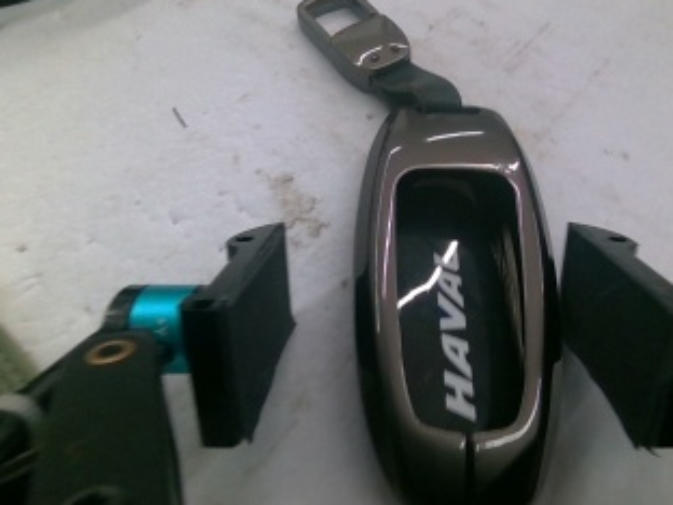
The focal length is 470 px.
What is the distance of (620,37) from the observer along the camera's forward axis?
14.3 centimetres

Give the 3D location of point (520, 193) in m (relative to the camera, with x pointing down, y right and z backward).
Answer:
(-0.011, 0.036, -0.087)

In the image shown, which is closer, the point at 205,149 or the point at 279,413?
the point at 279,413

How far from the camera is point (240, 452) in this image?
0.096m

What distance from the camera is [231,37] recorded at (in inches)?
6.00

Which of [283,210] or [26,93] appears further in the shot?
[26,93]

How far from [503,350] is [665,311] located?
0.027 meters

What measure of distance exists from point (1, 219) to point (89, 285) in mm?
32

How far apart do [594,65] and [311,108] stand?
0.089m

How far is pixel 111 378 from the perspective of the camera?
60 mm

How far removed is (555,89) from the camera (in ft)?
0.442

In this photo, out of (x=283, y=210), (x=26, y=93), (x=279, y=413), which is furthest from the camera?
(x=26, y=93)

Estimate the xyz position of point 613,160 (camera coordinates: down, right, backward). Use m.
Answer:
(-0.025, 0.077, -0.122)

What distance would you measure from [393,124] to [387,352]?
51 mm

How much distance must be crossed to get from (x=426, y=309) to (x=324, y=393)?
0.032 metres

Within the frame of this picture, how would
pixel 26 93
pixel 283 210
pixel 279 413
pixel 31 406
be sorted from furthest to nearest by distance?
pixel 26 93
pixel 283 210
pixel 279 413
pixel 31 406

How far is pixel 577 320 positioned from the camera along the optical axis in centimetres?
8.4

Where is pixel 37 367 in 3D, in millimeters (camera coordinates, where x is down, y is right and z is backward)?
(25, -64, -108)

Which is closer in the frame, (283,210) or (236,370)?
(236,370)

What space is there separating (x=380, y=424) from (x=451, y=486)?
15mm

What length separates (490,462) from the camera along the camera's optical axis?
7.1 cm

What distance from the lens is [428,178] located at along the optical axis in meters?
0.093

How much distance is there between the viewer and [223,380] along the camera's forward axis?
0.070 meters
